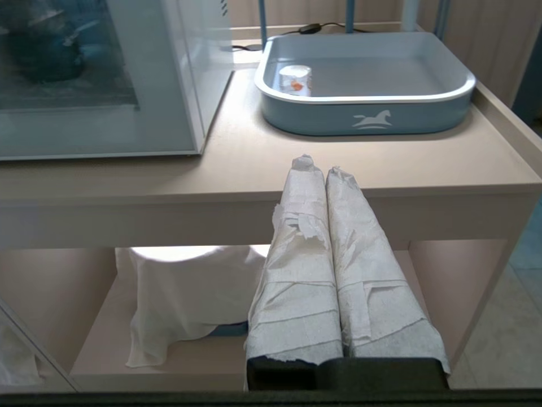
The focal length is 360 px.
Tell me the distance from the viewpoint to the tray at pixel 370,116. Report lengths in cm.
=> 52.7
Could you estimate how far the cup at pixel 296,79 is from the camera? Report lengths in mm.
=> 576
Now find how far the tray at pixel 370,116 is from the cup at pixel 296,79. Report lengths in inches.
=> 5.2
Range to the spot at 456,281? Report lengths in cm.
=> 68.9
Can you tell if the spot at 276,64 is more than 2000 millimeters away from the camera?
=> No.
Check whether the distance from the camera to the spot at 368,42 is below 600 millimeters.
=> No.
